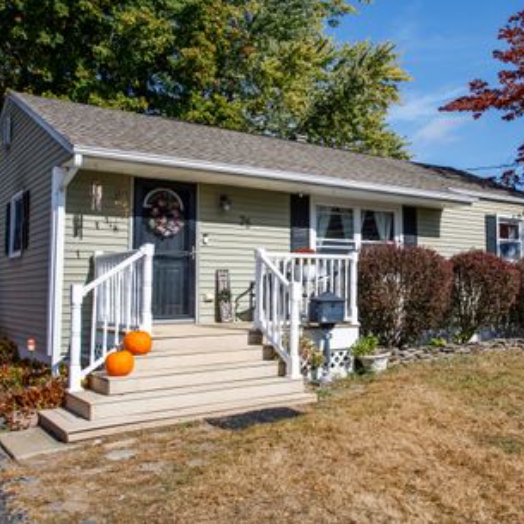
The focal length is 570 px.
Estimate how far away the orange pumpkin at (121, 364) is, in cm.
566.8
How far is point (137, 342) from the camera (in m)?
5.977
